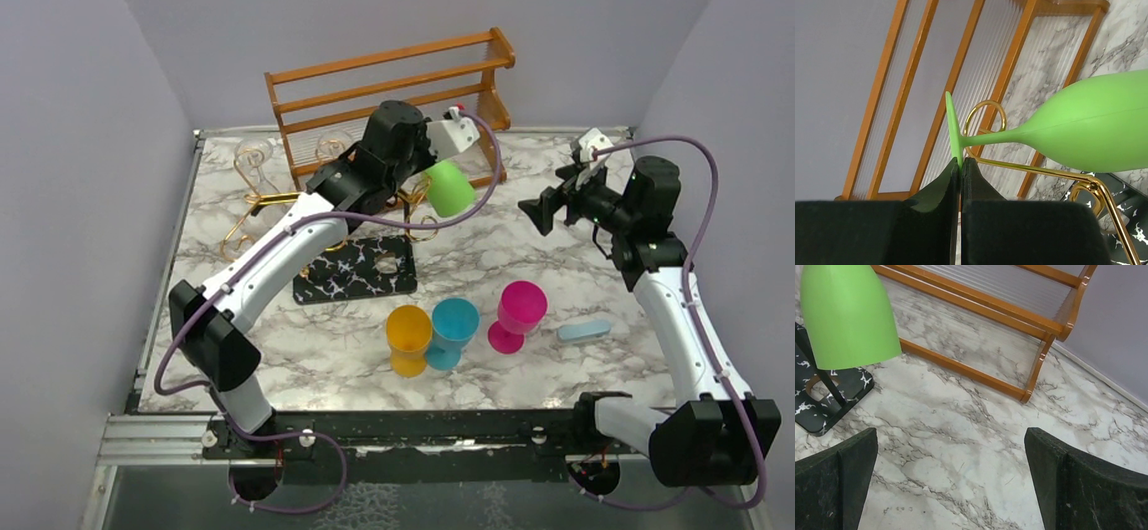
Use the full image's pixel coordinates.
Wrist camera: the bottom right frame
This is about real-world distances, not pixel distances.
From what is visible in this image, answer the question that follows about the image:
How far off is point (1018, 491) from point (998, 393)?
185 millimetres

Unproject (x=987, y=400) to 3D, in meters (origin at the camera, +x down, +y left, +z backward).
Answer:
(0.006, -0.031, -0.476)

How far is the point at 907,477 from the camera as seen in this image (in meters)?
0.387

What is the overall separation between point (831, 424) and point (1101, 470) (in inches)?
16.54

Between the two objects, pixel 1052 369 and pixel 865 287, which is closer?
pixel 865 287

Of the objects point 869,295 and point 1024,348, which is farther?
point 1024,348

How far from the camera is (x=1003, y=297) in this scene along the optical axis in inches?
20.31

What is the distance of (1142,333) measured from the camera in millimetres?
461

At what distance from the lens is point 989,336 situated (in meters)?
0.553

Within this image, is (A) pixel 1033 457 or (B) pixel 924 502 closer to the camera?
(A) pixel 1033 457

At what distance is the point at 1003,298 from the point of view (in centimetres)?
51.6

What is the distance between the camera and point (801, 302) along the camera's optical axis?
20.8 cm

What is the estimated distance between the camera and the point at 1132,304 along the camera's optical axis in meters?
0.440

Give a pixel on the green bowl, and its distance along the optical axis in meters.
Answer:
(845, 309), 0.200 meters

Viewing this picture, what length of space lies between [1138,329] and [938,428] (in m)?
0.405

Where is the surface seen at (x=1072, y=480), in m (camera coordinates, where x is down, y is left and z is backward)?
(0.030, -0.036, -0.090)

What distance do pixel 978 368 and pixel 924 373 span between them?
0.111m

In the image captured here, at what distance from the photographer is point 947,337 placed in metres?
0.535
